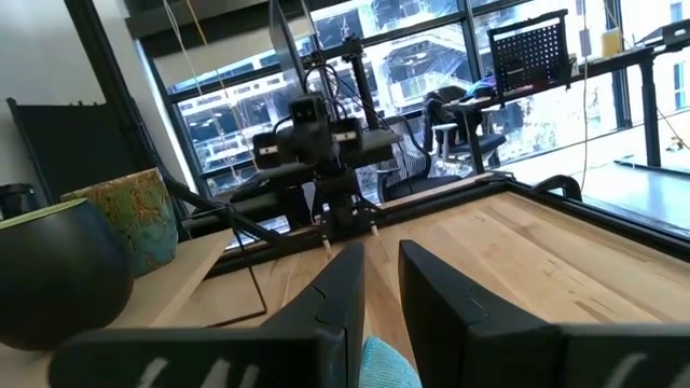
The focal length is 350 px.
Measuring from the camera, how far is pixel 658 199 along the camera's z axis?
2.623m

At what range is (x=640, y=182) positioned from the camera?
9.836 feet

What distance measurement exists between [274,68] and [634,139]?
385.9cm

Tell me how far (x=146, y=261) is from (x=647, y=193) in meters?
3.517

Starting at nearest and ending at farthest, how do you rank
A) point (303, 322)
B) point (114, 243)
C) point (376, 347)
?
1. point (303, 322)
2. point (376, 347)
3. point (114, 243)

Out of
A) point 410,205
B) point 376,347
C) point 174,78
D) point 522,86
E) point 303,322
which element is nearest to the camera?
point 303,322

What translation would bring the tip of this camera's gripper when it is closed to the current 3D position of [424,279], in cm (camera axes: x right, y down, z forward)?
(0.6, 0.1, -2.9)

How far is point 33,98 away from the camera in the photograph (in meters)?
2.905

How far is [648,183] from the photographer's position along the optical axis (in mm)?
2934

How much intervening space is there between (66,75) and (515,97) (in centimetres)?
382.4

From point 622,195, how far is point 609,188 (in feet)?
0.738

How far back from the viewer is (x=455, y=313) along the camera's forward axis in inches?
2.50

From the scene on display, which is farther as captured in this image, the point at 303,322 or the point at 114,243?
the point at 114,243

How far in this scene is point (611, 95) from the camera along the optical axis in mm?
3662

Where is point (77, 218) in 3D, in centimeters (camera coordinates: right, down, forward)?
(-22.0, 1.8, 27.6)

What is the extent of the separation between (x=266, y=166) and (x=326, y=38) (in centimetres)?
361.3

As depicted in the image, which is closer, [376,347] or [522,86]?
[376,347]

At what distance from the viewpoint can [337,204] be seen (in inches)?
30.26

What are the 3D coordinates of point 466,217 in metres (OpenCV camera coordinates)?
(0.233, 0.045, 0.715)

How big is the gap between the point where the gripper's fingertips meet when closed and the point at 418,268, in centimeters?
2.6

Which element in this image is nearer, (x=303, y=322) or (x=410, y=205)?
(x=303, y=322)

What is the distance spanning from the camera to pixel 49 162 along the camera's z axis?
8.881ft

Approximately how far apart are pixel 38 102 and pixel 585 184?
4941mm

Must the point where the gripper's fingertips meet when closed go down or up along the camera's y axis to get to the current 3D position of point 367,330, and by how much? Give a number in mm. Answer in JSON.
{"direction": "down", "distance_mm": 150}

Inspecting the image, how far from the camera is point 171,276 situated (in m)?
0.382

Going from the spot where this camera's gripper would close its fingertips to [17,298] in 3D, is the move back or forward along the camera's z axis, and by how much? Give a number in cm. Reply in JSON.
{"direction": "forward", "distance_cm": 13.5}

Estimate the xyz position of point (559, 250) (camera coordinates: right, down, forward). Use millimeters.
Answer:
(294, 79, 494)
